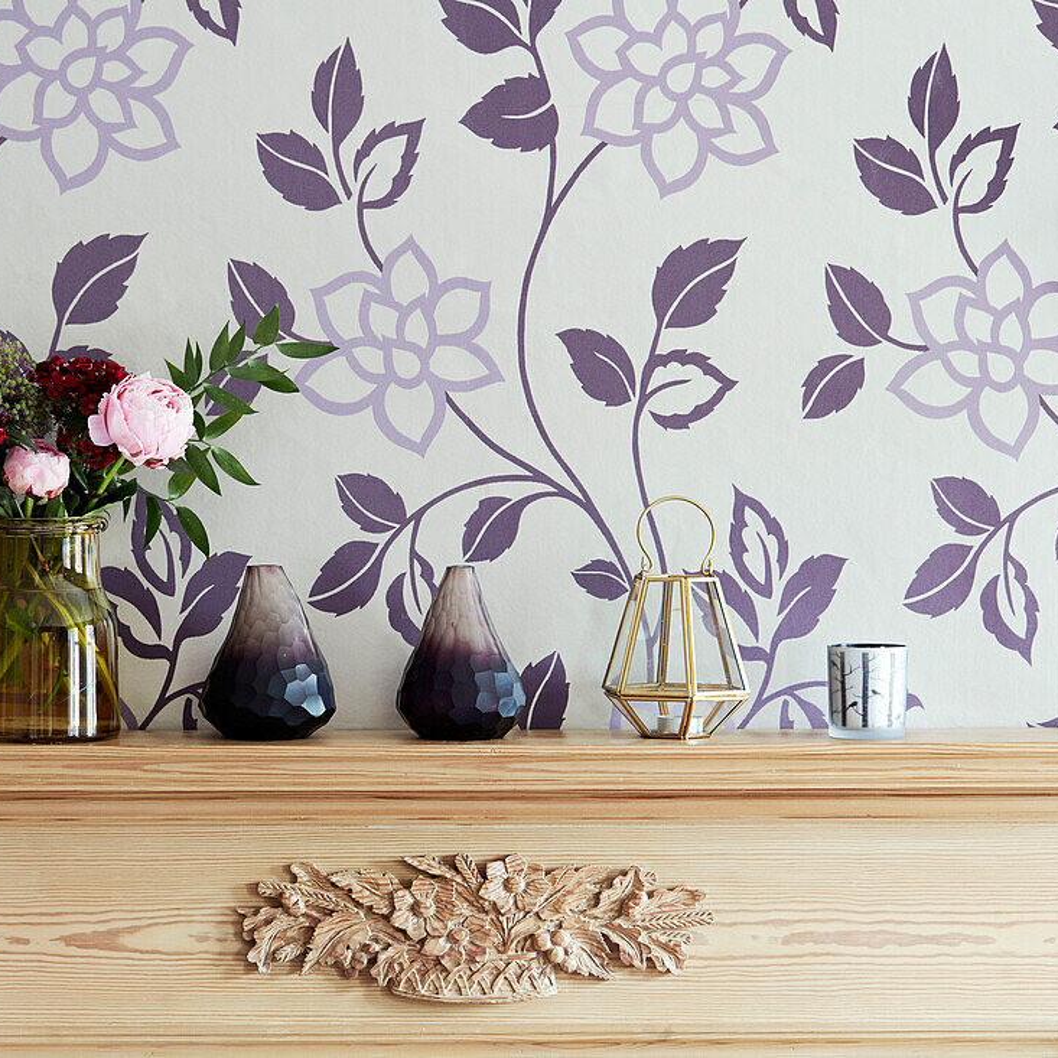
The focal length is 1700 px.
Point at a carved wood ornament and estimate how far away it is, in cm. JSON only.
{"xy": [472, 927], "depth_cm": 154.8}
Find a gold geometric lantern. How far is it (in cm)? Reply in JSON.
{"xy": [674, 651], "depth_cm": 163.8}
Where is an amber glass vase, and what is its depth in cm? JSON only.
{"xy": [44, 635], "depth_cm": 152.9}
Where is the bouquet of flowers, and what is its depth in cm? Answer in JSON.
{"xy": [72, 423], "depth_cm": 153.4}
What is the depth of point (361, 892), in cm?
154.5
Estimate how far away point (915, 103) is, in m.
1.66
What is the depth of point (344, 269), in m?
1.65
